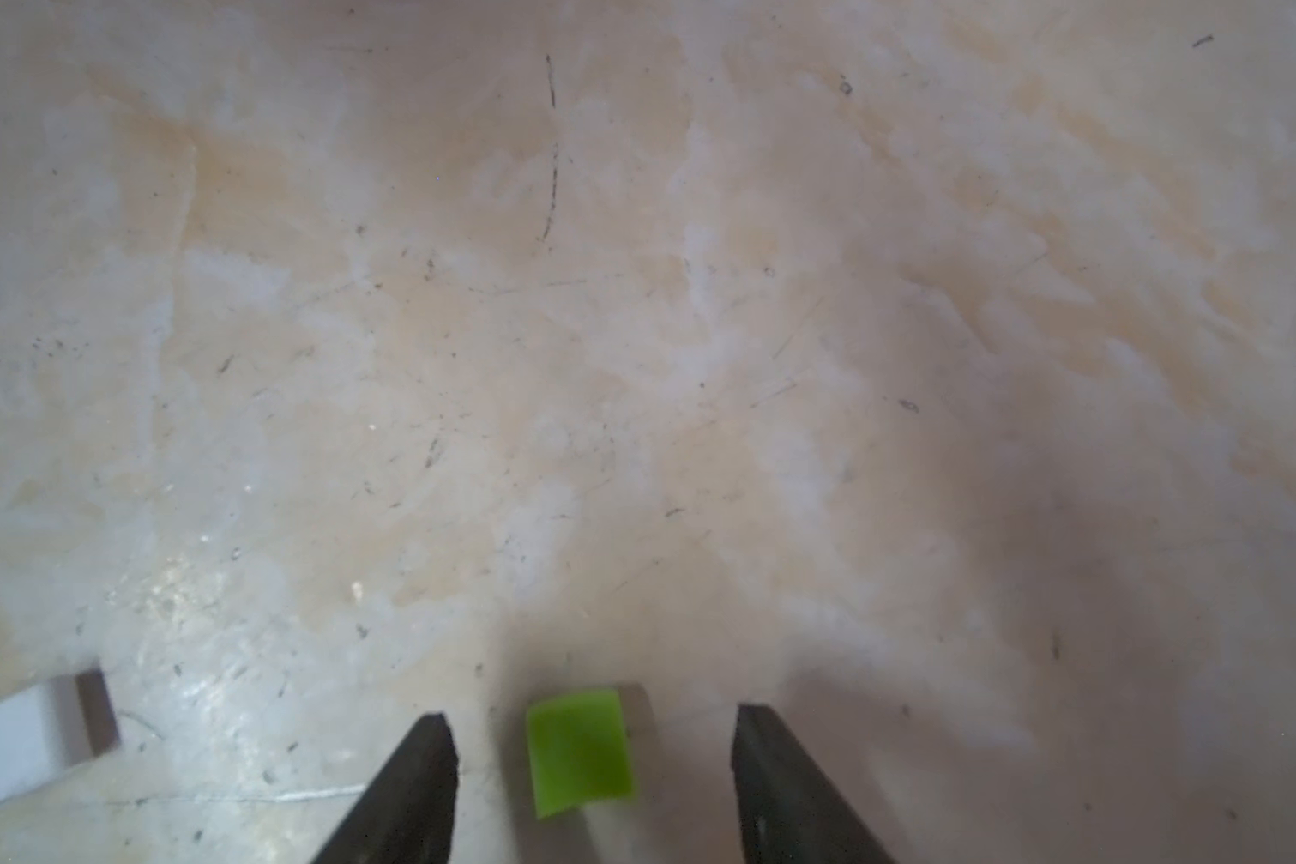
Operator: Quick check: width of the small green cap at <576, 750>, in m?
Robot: 0.019 m
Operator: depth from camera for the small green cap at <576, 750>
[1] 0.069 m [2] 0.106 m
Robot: 2
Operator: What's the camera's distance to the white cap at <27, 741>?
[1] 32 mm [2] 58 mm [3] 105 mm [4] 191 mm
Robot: 3
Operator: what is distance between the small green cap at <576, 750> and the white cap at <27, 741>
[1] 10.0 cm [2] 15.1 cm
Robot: 1
